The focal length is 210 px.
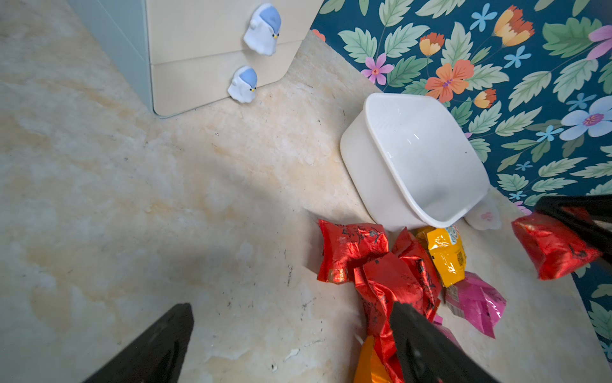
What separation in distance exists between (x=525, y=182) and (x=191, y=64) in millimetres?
756

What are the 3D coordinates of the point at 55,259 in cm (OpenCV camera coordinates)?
(-14.4, 3.7, 12.7)

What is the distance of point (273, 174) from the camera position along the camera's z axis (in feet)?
0.738

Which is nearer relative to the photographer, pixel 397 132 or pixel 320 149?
pixel 320 149

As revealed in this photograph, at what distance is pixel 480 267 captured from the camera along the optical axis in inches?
13.88

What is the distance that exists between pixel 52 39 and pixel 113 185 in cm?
13.0

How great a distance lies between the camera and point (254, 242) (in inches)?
7.38

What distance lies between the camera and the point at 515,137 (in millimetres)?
463

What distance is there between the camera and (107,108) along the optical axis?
0.564 feet

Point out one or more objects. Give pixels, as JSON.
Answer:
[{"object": "red tea bag", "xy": [553, 249]}]

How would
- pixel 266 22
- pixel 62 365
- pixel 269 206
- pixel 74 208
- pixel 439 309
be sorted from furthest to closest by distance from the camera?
1. pixel 439 309
2. pixel 269 206
3. pixel 266 22
4. pixel 74 208
5. pixel 62 365

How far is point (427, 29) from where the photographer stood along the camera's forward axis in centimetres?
36.9

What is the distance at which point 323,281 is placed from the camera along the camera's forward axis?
0.188m

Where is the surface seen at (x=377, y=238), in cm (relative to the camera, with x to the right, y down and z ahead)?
(7.8, 4.2, 20.8)

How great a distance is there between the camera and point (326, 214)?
0.238 meters

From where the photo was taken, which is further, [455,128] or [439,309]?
[455,128]

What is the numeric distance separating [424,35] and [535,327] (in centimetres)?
50.7

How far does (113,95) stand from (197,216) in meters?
0.120
